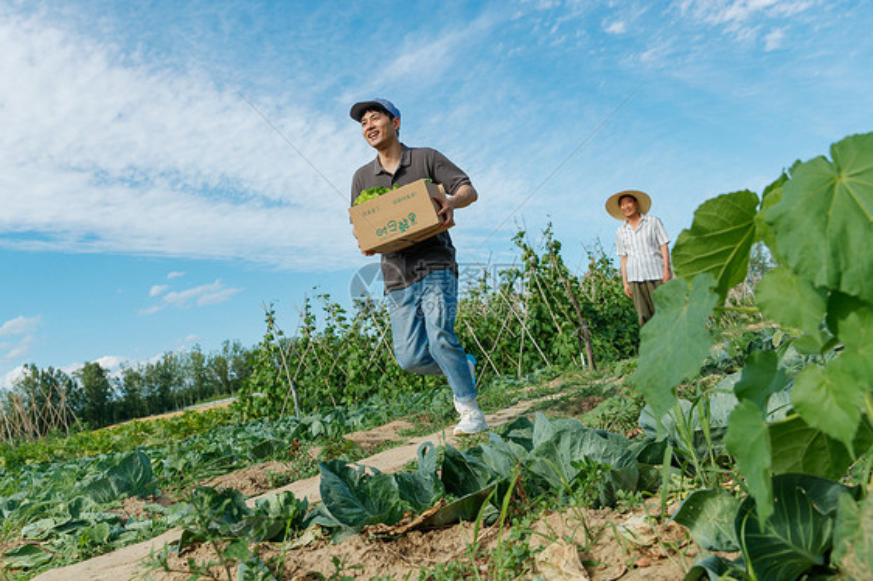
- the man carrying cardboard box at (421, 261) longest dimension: 1.7 m
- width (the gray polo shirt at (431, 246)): 0.6 m
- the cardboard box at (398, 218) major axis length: 0.5 m
